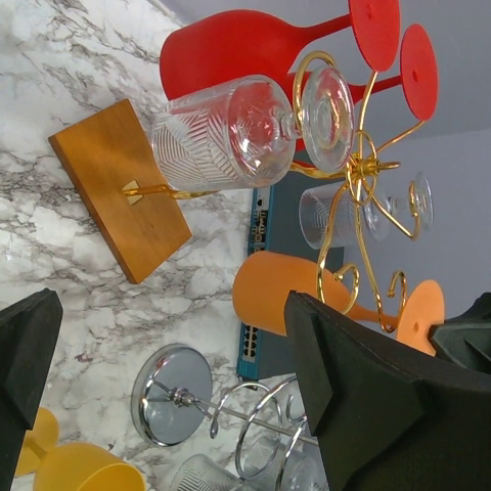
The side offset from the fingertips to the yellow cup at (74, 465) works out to 9.1 centimeters left.
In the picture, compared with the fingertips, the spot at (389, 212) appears higher.
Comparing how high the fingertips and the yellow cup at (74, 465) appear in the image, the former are higher.
